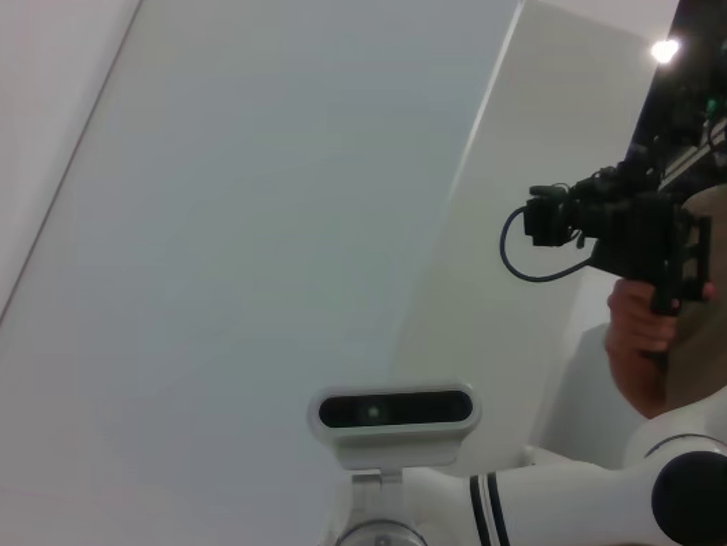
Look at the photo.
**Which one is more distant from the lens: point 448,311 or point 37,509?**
point 448,311

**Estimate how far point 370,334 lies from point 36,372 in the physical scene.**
13.3 in

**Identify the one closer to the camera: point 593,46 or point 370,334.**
point 370,334

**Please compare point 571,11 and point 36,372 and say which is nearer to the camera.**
point 36,372

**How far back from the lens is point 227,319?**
33.3 in

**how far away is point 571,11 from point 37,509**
66.5 in

